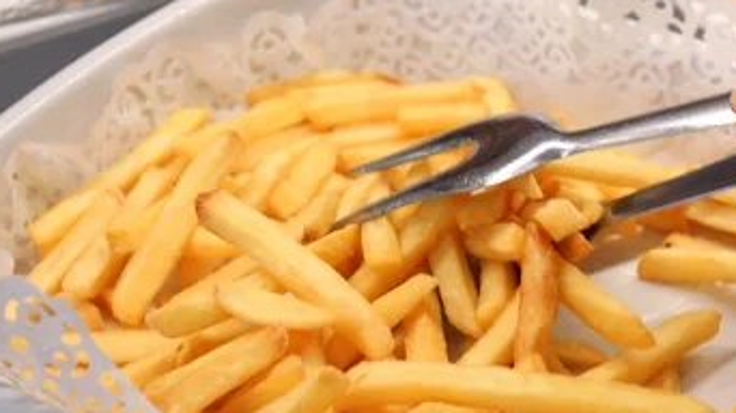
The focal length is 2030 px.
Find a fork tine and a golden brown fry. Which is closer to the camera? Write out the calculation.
Fork tine: pixel (412, 196), depth ≈ 58.4 cm
Golden brown fry: pixel (539, 396), depth ≈ 52.8 cm
Comparison: 52.8 < 58.4
Closer: golden brown fry
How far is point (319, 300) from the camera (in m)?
0.556
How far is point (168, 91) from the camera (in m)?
0.663
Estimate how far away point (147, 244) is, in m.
0.584
